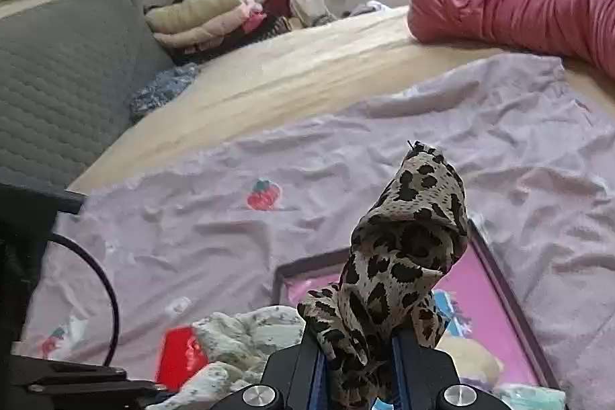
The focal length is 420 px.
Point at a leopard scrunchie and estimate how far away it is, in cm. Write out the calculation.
Pixel: (409, 240)
Edge pixels: (342, 273), (437, 342)
Size in pixels = sqrt((437 - 342)^2 + (342 - 273)^2) = 117 px
True size: about 3.4 cm
Distance = focal length * true size / size in pixels = 420 * 3.4 / 117 = 12.2 cm
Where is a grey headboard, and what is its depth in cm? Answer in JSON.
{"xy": [21, 100], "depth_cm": 85.7}
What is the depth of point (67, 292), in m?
0.559
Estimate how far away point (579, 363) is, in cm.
29.2
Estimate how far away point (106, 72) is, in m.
1.299
